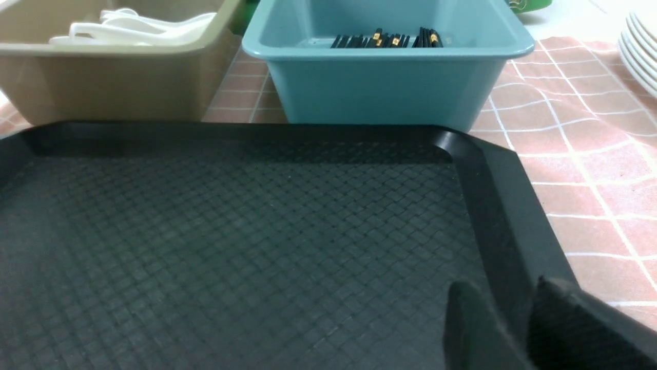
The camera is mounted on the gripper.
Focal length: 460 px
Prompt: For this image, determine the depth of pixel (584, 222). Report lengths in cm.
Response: 35 centimeters from the camera.

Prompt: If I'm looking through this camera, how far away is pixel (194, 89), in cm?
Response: Estimated at 41 centimeters.

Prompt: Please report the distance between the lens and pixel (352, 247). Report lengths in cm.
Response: 32 centimeters or so.

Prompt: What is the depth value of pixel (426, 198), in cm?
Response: 36 centimeters.

